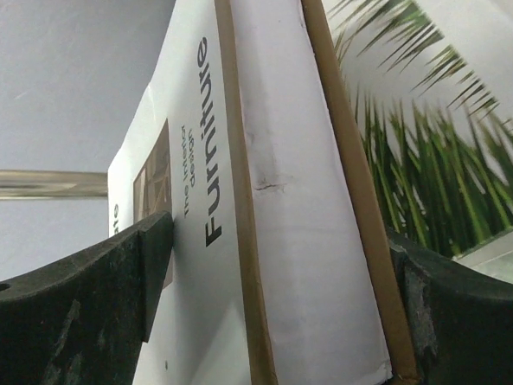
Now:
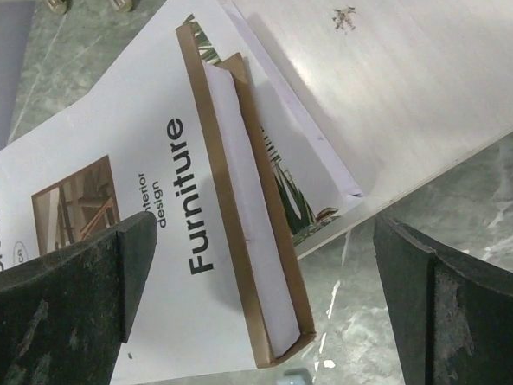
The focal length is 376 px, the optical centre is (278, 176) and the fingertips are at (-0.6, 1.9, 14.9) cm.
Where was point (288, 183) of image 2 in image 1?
[512, 140]
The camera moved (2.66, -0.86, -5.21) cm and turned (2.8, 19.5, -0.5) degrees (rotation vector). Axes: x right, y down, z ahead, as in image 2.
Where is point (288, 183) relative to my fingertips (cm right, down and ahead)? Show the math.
Same point in image 1: (512, 140)
Lens distortion: small
Without the rotation = (512, 140) rotated by (-2.8, -19.5, 0.5) degrees = (360, 163)
Parallax in x = 360 - 288 = 72 px
Pixels from centre = 360 - 278 = 82 px
Depth = (focal length * move right - pixels from centre * move ahead) / parallax = (376 * 2.66 - 82 * (-5.21)) / 72 = (1000.16 - (-427.22)) / 72 = 1427.38 / 72 = 19.8 cm
Right of the camera = (x - centre x) * depth / focal length = (288 - 278) * 19.8 / 376 = 0.5 cm
Down from the camera = (y - centre y) * depth / focal length = (183 - 176) * 19.8 / 376 = 0.4 cm
From the fingertips = (right, down, depth) - fingertips = (0.5, 0.4, 19.8) - (-0.6, 1.9, 14.9) = (1.1, -1.5, 4.9) cm
If I closed now, would that point be between the fingertips? no
